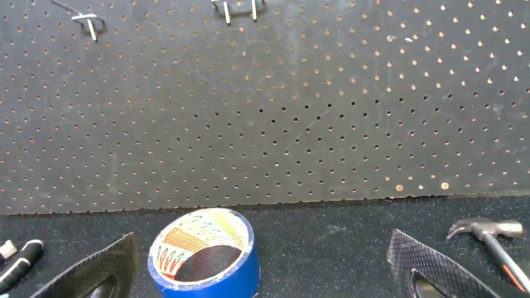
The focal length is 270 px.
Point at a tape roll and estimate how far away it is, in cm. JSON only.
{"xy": [203, 264], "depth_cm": 27.4}
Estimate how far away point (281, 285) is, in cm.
24.4
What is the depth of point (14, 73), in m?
0.324
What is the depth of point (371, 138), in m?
0.306
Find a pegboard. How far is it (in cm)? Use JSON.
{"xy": [341, 99], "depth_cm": 29.9}
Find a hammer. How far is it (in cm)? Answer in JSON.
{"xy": [483, 227], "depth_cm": 26.3}
